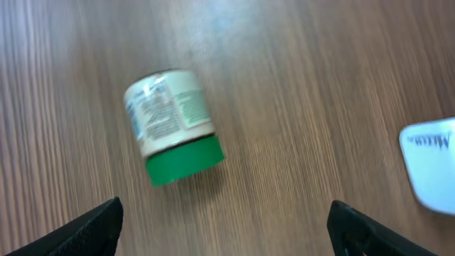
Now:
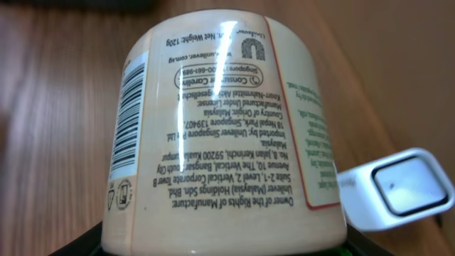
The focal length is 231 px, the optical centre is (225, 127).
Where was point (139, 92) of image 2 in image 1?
moved
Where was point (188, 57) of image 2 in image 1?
moved
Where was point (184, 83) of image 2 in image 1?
moved
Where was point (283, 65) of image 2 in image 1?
moved
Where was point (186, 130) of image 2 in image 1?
moved
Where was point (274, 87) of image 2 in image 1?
moved
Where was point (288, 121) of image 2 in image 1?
moved
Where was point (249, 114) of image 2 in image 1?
moved
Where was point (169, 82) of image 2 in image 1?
moved
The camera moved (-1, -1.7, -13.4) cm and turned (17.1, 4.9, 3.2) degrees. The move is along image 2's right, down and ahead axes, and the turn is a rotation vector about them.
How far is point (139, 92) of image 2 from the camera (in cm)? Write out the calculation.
Same point in image 1: it moved, so can't triangulate
Depth ≈ 6.8 cm
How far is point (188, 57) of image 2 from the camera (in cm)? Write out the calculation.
Same point in image 1: it moved, so can't triangulate
Depth ≈ 6.4 cm
